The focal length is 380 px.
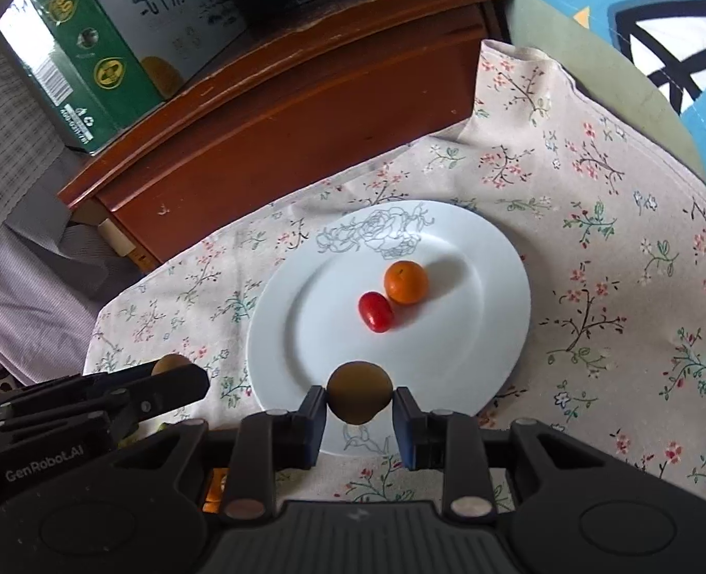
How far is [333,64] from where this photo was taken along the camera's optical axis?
290 millimetres

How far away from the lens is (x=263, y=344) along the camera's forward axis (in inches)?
11.01

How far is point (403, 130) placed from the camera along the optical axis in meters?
0.35

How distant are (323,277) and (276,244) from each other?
7.6 centimetres

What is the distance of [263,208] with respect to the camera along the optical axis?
39.2cm

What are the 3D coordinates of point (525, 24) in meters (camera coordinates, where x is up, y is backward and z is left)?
(0.222, -0.243, -0.143)

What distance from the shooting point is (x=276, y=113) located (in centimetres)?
31.8

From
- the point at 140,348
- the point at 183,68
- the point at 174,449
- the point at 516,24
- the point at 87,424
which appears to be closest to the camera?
the point at 174,449

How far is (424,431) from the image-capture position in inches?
3.79

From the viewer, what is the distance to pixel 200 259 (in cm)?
40.3

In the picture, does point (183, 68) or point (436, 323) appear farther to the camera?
point (183, 68)

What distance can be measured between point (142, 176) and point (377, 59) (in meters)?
0.25

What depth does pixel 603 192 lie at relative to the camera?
224 millimetres

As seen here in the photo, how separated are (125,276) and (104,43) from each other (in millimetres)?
454

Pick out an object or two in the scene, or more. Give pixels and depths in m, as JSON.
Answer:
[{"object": "white plate", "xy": [492, 278], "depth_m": 0.239}, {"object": "red tomato", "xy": [376, 311], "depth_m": 0.248}]

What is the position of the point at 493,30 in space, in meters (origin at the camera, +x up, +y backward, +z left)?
(0.232, -0.274, -0.125)

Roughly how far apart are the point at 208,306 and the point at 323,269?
126mm

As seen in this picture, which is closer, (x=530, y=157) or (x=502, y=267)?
(x=502, y=267)
